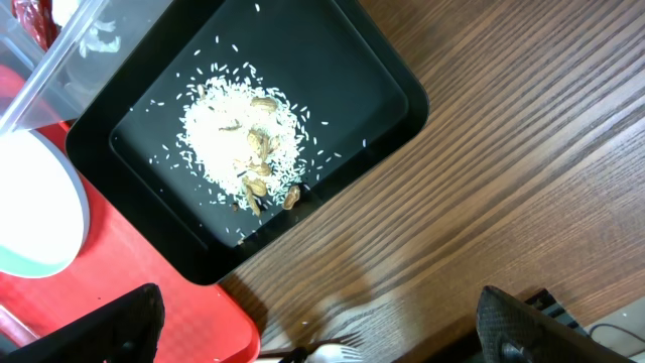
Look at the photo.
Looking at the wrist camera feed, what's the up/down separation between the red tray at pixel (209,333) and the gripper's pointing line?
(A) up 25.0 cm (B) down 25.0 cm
(B)
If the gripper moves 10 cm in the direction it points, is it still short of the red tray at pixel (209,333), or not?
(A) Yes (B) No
(A)
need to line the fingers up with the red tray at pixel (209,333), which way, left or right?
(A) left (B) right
(A)
